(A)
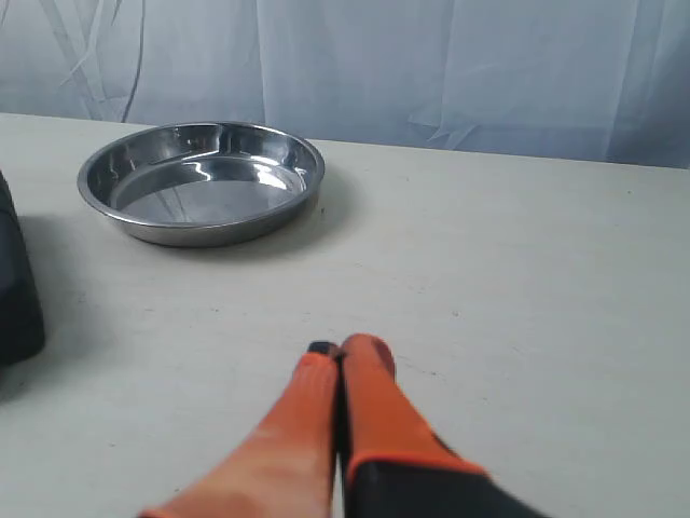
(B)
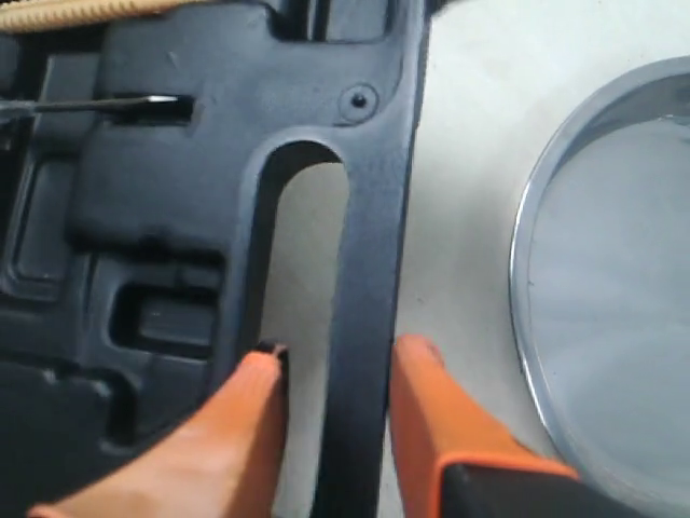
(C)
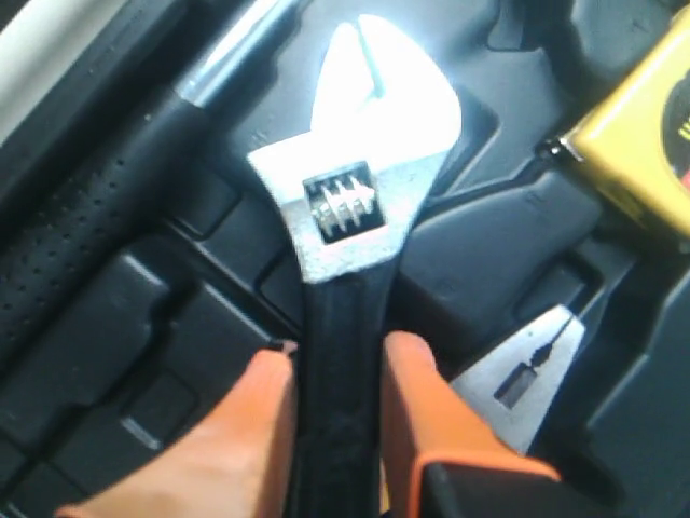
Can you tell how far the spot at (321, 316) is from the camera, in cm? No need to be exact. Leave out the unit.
11
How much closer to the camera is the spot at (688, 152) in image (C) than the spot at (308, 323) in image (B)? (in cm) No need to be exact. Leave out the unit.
12
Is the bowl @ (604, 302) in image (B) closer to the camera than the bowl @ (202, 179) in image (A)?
yes
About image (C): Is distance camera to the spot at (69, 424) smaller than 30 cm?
yes
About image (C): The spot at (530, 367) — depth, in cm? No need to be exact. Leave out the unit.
12
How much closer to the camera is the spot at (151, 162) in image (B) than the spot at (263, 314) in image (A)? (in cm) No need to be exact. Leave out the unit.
27
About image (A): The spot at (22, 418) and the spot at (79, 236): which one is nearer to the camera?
spot at (22, 418)
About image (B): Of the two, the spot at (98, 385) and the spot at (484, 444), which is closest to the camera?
spot at (484, 444)
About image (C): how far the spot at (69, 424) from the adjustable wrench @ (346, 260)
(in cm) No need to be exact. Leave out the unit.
7
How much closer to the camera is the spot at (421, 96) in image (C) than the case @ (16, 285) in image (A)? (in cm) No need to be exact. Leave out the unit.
23
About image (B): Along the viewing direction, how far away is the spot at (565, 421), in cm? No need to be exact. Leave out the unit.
23
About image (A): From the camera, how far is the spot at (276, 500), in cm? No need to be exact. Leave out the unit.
6
